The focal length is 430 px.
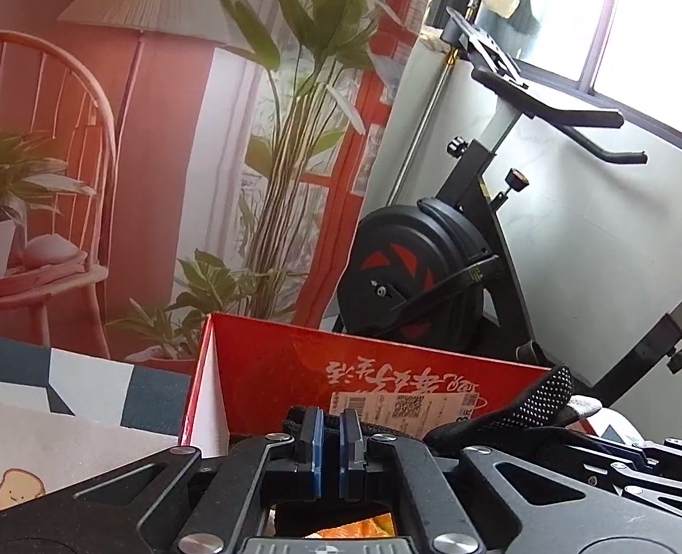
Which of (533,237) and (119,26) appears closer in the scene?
(119,26)

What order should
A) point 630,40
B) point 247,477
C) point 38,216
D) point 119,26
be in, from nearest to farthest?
point 247,477 < point 119,26 < point 38,216 < point 630,40

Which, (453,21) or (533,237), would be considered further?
(533,237)

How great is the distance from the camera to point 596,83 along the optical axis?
3.550 feet

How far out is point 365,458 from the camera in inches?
3.97

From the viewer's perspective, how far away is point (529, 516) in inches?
2.39

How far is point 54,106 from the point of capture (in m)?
0.42

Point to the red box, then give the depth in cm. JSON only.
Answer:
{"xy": [273, 376], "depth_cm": 31.8}

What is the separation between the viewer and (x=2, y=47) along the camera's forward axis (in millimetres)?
335

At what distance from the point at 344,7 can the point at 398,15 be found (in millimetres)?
128

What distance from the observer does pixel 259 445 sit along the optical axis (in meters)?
0.10

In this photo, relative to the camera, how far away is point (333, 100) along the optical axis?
0.70m

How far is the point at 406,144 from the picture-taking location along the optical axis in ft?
4.42

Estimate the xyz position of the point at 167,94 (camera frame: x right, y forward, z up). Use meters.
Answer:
(-0.235, 0.523, 0.256)

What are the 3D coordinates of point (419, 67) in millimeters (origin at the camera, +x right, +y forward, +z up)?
(245, 1221, 655)

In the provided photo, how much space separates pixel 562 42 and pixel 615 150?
1.572 feet

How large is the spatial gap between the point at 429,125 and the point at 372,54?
2.217ft

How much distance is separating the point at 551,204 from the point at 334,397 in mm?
1023

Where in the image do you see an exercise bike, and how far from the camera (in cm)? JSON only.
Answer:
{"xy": [451, 271], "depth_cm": 102.5}
